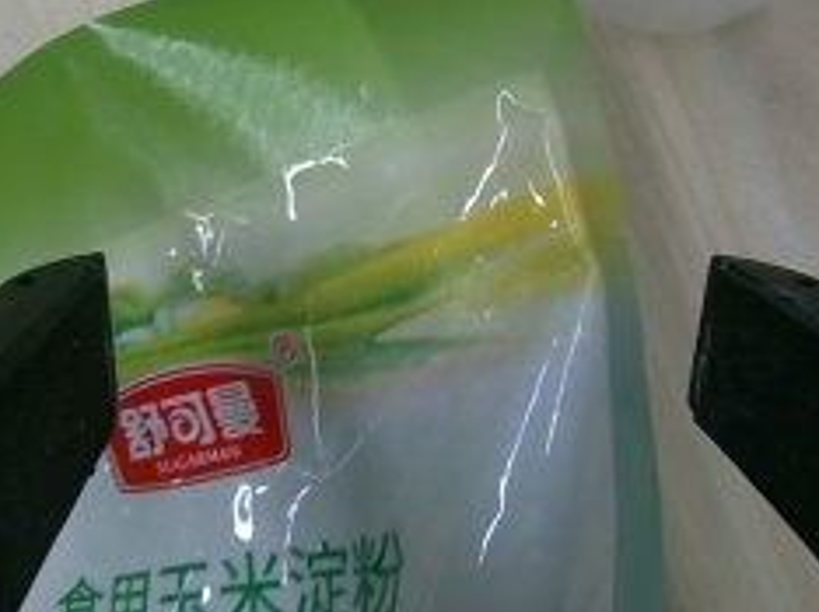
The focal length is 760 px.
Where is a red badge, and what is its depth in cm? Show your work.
Position in the image: (201, 421)
Edge pixels: (185, 367), (207, 477)
Size in pixels = sqrt((207 - 185)**2 + (477 - 367)**2) = 112 px
True size ~ 1.8 cm
Distance = focal length * true size / size in pixels = 760 * 1.8 / 112 = 12.2 cm
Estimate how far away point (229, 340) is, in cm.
11.9
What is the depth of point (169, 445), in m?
0.12
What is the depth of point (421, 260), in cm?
10.5
